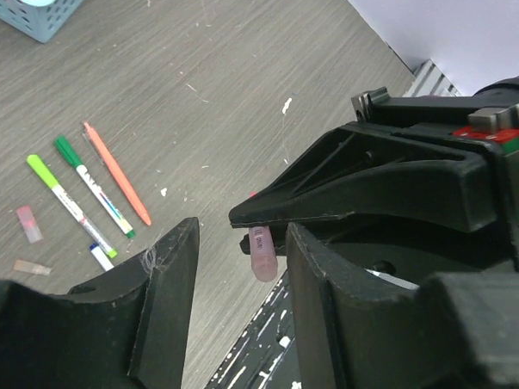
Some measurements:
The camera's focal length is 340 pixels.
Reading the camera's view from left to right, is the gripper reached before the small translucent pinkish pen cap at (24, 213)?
No.
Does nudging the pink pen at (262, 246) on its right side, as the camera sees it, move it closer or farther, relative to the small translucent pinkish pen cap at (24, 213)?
Closer.
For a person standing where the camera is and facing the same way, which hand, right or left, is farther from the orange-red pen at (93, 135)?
Right.
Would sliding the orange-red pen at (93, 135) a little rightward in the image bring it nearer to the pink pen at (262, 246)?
Yes.
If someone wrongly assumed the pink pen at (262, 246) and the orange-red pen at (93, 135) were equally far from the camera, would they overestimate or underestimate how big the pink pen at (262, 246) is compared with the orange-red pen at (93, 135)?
Overestimate.
